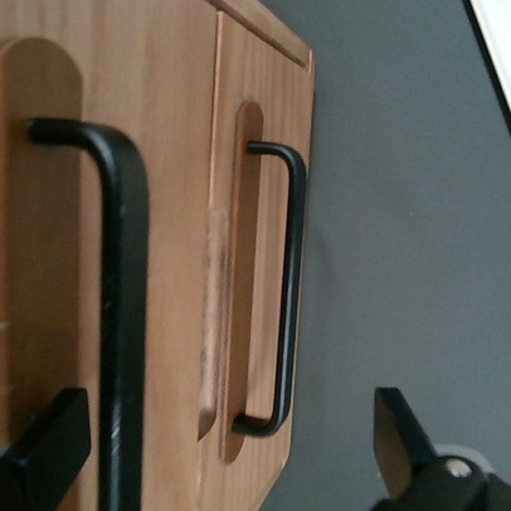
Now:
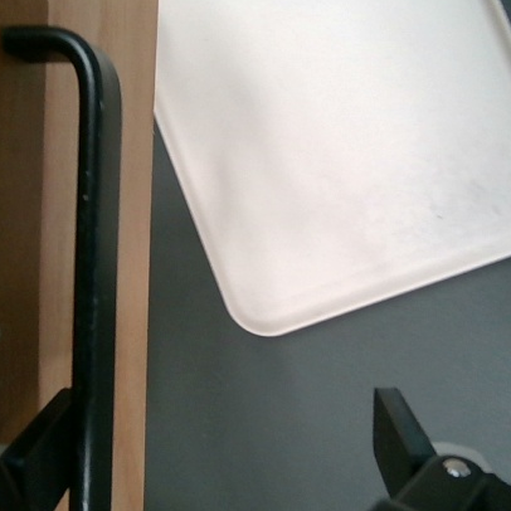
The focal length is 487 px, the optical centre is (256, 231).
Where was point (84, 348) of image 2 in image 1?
moved
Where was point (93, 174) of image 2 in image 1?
moved
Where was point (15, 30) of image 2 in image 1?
moved
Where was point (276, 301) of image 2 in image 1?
out of view
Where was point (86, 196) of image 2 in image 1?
moved
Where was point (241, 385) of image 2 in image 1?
out of view
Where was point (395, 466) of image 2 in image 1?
on the gripper
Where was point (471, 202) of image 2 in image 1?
out of view
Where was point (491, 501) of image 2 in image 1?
on the gripper
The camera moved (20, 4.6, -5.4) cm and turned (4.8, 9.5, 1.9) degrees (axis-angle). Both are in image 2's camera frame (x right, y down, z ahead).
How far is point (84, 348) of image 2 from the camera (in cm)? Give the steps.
In image 1: it moved, so can't triangulate
Estimated depth ≈ 12.8 cm
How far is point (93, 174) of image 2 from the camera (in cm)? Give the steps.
In image 1: it moved, so can't triangulate
Estimated depth ≈ 12.9 cm
